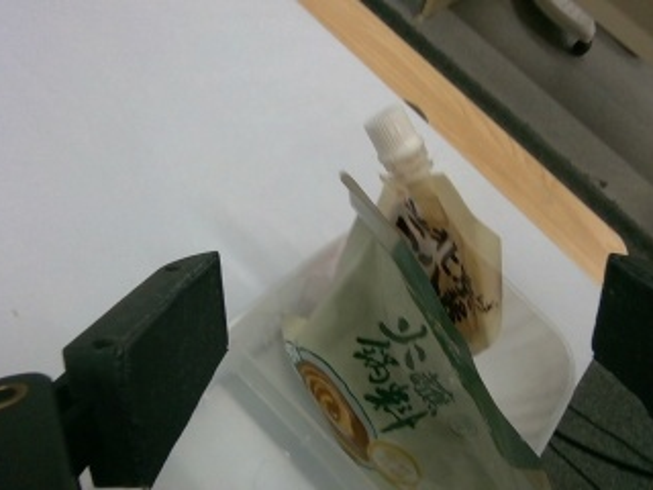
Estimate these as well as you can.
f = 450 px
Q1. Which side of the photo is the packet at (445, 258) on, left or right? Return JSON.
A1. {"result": "right"}

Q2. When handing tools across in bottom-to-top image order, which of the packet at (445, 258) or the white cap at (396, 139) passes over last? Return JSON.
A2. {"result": "the white cap"}

